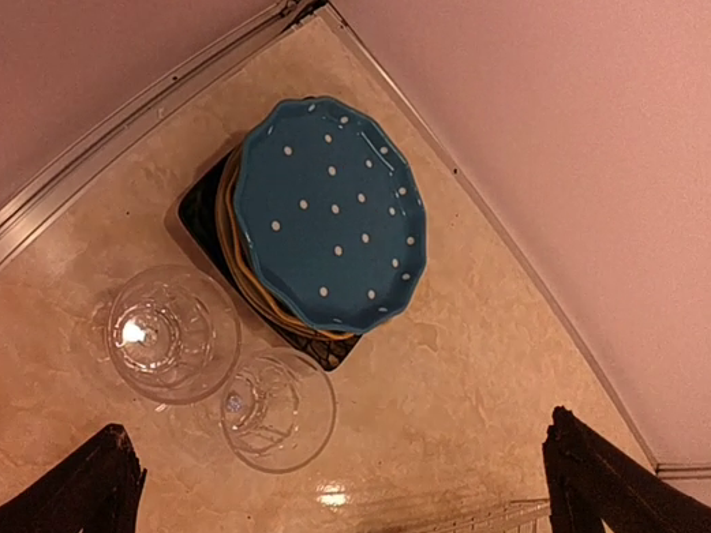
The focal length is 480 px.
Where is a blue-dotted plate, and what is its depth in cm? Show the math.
Location: (329, 213)
Edge pixels: (296, 100), (365, 329)
Span in the image = sqrt((365 - 296)^2 + (329 - 100)^2) = 239 px
Real span ≈ 19.2 cm
Distance from the camera = focal length * real span / span in the image = 480 * 19.2 / 239 = 38.6 cm
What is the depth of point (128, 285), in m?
0.341
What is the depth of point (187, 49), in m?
0.436
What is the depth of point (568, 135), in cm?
51.2
